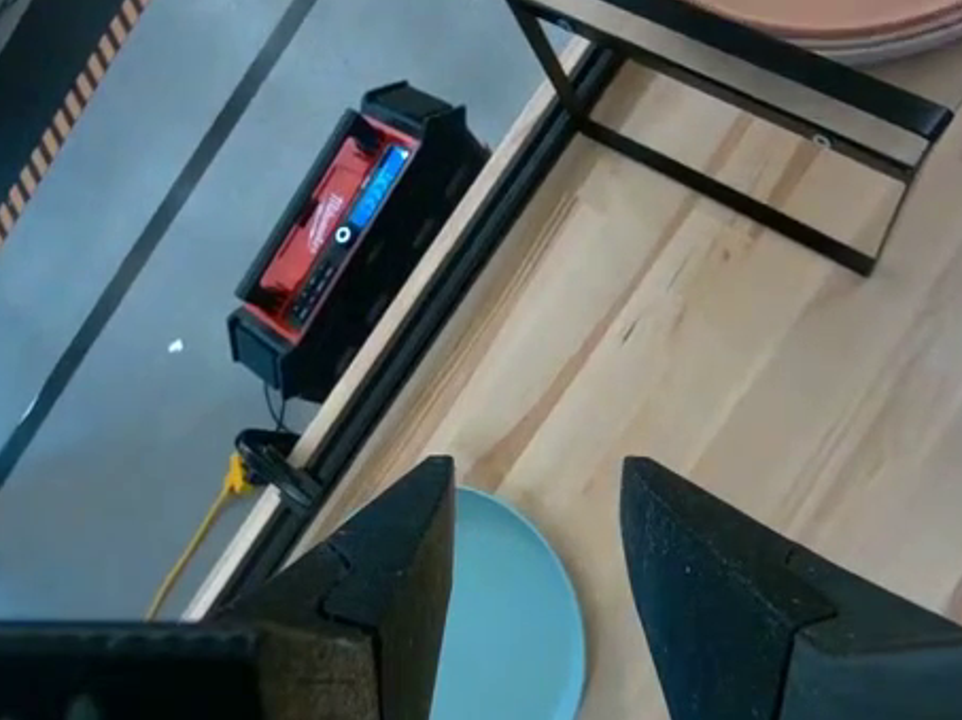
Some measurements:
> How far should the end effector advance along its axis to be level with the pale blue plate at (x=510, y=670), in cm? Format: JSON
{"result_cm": 22.6}
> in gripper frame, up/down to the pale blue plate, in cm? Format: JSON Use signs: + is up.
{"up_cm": -25.2}
